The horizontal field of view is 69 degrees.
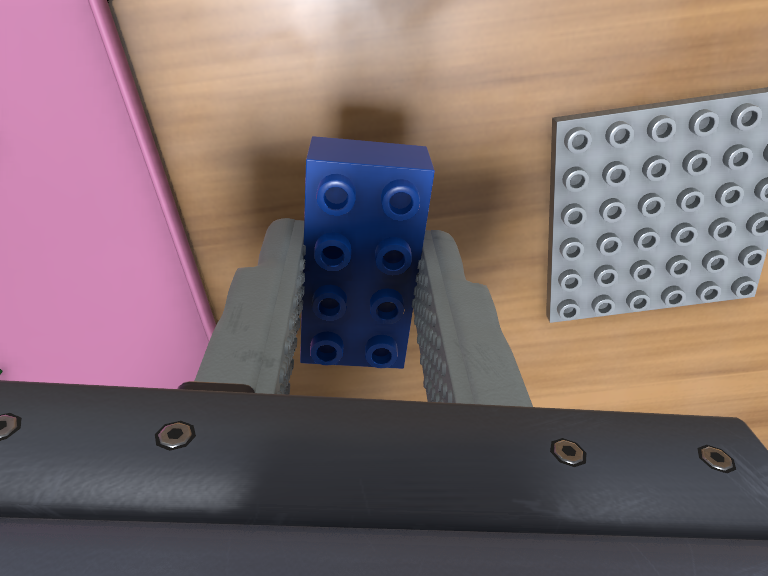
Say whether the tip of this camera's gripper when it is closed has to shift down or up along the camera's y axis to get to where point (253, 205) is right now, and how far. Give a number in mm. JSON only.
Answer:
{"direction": "up", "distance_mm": 25}

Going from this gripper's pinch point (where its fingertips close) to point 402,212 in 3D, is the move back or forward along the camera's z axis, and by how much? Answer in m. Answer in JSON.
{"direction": "back", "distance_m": 0.024}

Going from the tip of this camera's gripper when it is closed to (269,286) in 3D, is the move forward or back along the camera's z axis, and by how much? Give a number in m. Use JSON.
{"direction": "back", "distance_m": 0.040}

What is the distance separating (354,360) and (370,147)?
0.063 meters

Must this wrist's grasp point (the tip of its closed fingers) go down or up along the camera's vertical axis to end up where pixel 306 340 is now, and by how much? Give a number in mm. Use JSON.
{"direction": "down", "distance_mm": 25}

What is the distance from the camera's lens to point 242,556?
5.6cm

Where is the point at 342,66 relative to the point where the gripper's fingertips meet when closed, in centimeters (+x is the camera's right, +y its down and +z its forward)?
(-0.8, -7.2, 4.1)

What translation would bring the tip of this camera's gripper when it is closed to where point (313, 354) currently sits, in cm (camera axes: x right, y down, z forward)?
(-1.3, 2.9, -0.3)

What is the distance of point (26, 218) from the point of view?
0.228 meters

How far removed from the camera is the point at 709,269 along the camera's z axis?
0.245 metres

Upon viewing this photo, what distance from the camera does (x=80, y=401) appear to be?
2.83 inches

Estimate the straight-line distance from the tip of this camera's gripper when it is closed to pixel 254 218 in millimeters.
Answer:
89

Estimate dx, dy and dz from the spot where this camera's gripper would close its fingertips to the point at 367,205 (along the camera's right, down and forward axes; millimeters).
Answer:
(3, -11, -22)

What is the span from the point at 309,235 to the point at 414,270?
0.030 m

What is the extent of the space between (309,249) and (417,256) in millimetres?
29

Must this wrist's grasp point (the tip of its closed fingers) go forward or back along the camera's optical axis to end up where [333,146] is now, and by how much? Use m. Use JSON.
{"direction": "back", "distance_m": 0.019}

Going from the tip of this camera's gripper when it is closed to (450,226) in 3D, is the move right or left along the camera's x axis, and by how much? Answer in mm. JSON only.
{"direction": "right", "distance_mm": 36}

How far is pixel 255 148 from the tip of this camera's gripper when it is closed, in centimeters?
8.5

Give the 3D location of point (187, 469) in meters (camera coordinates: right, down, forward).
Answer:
(-0.023, 0.021, 0.065)

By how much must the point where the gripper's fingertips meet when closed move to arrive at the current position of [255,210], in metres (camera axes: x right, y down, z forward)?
(-0.047, -0.023, 0.070)
